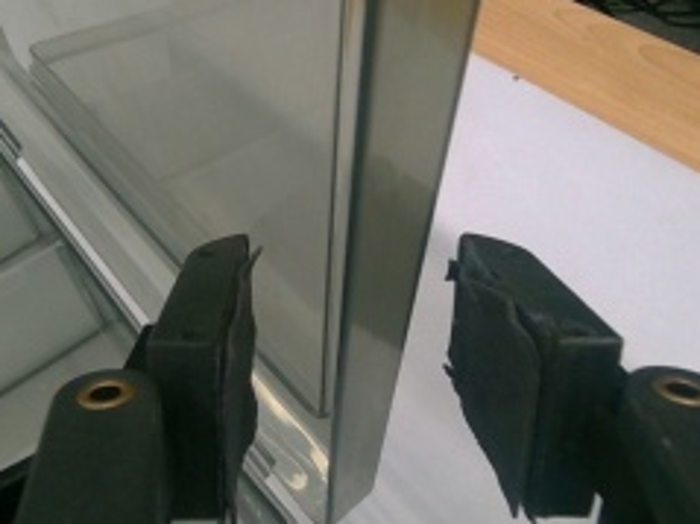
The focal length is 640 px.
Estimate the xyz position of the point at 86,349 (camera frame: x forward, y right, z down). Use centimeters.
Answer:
(18.8, -8.0, 2.7)

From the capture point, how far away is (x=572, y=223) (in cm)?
22.6

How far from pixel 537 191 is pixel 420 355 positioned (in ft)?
0.270

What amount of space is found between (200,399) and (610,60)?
0.300 metres

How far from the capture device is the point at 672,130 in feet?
0.918

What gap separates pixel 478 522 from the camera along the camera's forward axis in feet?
0.545

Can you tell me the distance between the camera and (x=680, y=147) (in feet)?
0.895

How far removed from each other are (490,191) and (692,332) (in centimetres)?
7.8

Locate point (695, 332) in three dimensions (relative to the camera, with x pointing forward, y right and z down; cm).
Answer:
(19.9, 10.3, 2.1)

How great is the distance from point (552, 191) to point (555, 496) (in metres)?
0.170

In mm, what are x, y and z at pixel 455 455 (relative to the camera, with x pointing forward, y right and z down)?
(176, 28, 52)

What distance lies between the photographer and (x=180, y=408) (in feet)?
0.231

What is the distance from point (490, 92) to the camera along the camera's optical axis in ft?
0.878

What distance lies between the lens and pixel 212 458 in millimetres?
73

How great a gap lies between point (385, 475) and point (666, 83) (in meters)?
0.232

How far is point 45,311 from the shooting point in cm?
17.0

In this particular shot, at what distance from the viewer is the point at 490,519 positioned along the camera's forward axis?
0.167m

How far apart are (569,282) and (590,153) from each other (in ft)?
0.206
